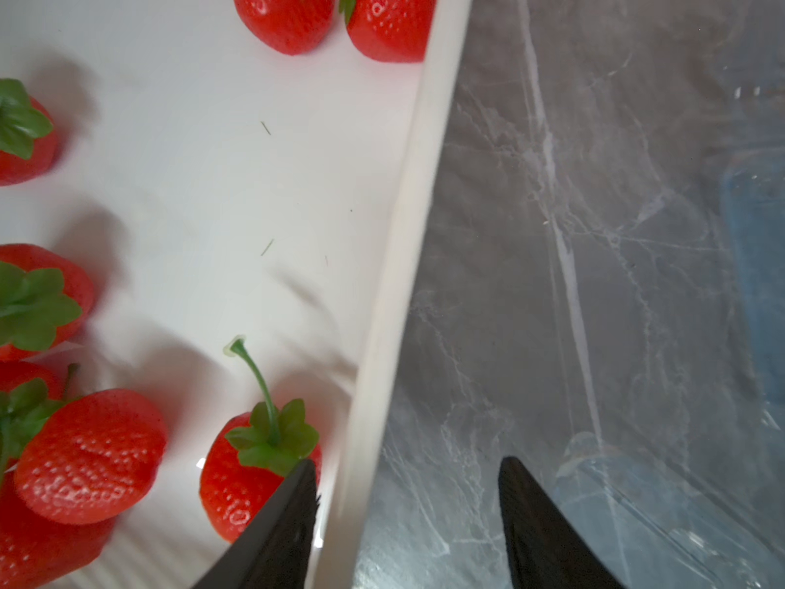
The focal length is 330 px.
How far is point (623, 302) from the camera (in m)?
0.136
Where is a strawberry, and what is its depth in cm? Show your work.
Position in the image: (21, 297)
Endpoints: (21, 244), (21, 359)
Apparent size = 359 - 244 = 115 px
Actual size ≈ 4.1 cm
Depth = focal length * actual size / apparent size = 330 * 4.1 / 115 = 11.8 cm
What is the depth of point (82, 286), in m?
0.137
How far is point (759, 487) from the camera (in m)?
0.128
